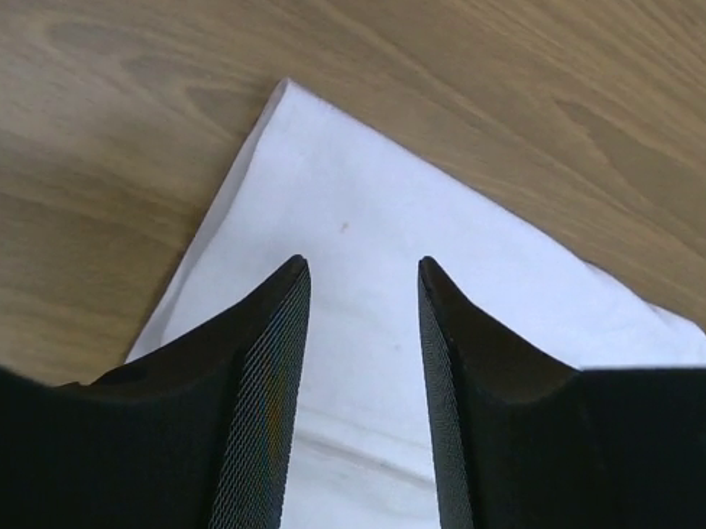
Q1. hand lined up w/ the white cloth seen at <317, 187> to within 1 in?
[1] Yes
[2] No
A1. [2] No

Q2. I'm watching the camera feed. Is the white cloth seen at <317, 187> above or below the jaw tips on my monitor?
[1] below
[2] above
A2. [2] above

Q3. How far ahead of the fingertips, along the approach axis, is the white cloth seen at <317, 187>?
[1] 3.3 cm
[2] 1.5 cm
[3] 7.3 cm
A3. [3] 7.3 cm

